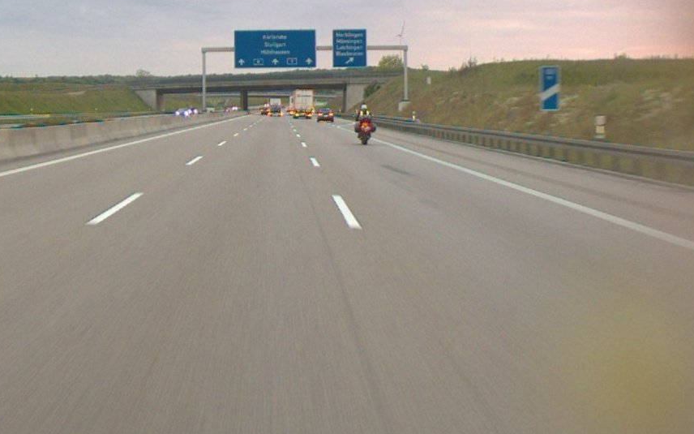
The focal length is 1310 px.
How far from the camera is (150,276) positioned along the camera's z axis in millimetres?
11841

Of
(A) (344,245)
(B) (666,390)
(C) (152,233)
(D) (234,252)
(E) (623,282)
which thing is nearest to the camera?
(B) (666,390)

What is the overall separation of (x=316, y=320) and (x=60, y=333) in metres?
1.85

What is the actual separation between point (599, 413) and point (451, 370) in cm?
123

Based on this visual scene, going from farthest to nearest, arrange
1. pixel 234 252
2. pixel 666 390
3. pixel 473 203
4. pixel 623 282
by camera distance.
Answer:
1. pixel 473 203
2. pixel 234 252
3. pixel 623 282
4. pixel 666 390

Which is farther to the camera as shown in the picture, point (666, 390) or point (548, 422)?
point (666, 390)

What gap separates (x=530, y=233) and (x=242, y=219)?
4.04 m

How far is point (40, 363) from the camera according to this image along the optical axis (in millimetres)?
7839

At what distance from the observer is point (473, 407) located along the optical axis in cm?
685

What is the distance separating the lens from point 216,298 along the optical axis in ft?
34.6

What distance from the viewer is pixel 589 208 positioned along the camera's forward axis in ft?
67.4

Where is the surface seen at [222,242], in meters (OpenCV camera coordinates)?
(-1.41, 0.28, 14.82)

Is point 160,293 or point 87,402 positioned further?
point 160,293

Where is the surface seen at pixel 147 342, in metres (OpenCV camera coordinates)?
(-1.29, 0.77, 8.52)

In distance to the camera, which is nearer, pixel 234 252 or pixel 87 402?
pixel 87 402

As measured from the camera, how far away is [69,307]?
9.95 meters

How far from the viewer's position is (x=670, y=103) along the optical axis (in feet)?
148

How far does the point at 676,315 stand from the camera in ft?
32.8

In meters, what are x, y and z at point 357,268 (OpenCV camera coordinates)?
(0.10, 0.46, 12.61)

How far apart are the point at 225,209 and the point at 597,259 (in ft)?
24.3

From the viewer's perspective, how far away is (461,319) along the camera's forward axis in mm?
9684

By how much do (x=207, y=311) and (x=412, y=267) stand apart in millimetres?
3319

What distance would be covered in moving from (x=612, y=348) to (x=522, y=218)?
10.1 meters
